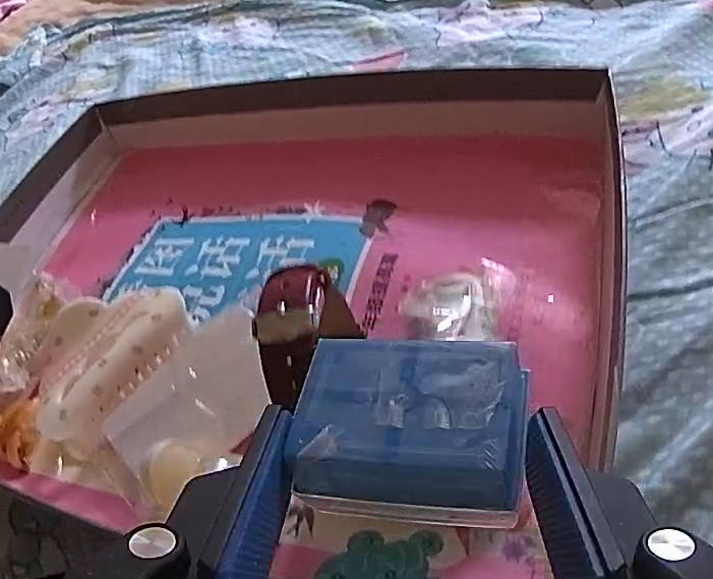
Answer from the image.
Report the depth value at pixel [320, 482]. Tell me briefly. Answer: 4.3 inches or so.
Give the pixel coordinates of a blue plastic case. Answer: [405, 414]
